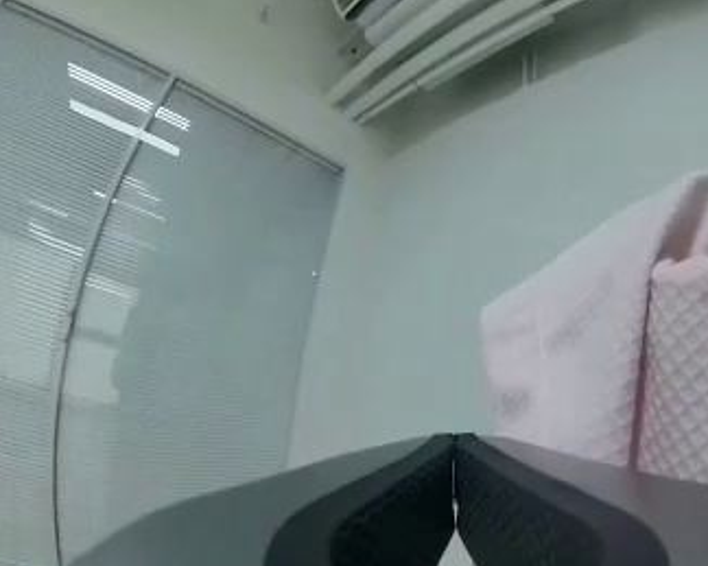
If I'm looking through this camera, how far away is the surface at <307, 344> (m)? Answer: Around 1.79 metres
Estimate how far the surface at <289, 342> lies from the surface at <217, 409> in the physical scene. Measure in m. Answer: Around 0.48 metres
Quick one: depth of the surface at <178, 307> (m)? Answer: Around 1.48 metres
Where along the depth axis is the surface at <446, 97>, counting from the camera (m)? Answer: Around 1.94 metres
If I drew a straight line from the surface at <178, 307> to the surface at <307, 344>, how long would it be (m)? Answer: Around 0.66 metres
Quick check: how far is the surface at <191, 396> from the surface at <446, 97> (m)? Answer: Around 2.23 metres
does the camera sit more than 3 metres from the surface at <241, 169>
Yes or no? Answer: No
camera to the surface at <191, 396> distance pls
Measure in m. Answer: Around 1.47 metres
